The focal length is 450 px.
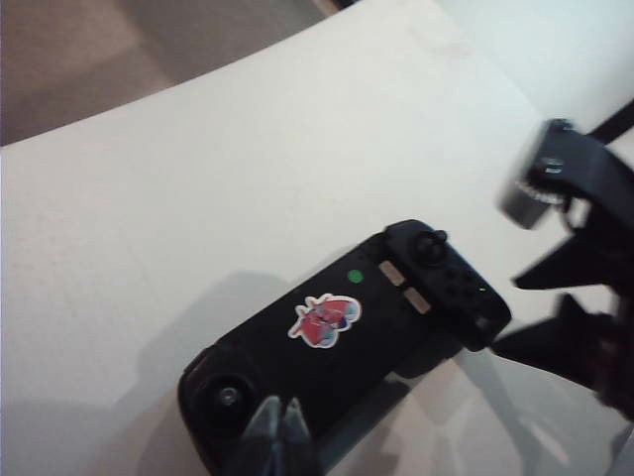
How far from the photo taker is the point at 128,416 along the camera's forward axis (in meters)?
0.26

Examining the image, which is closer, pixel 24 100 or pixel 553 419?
pixel 553 419

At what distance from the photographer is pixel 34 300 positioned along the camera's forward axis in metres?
0.27

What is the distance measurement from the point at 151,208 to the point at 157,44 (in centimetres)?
122.2

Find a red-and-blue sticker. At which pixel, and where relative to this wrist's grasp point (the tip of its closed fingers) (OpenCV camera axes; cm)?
[326,316], offset (1.0, 1.3, 19.7)

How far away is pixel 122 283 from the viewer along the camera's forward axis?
0.941 ft

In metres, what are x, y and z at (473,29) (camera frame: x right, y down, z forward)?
(0.173, -0.247, 0.531)

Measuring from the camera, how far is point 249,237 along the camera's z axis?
1.079 feet

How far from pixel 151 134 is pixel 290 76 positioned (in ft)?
0.46

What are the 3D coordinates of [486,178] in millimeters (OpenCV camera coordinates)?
(156, -58, 434)

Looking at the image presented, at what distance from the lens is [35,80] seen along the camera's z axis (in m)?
1.17

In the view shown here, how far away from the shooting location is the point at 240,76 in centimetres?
38.8

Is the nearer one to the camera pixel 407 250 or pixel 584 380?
pixel 584 380

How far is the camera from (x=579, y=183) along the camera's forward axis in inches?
8.41

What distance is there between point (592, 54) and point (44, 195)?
659 millimetres

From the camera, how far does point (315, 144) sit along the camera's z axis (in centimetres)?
38.5

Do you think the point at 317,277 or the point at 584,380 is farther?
the point at 317,277

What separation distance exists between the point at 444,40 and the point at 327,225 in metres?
0.29
